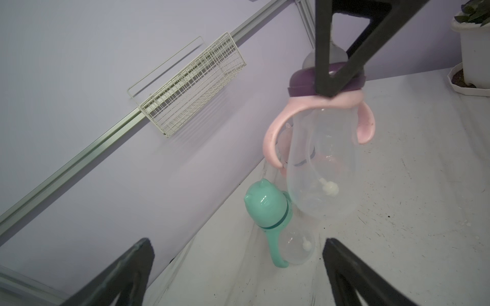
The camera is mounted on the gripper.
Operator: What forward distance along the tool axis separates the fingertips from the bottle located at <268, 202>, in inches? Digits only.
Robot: 5.7
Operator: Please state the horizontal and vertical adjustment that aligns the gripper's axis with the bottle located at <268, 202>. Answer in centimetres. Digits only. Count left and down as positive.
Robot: (-4.3, 10.2)
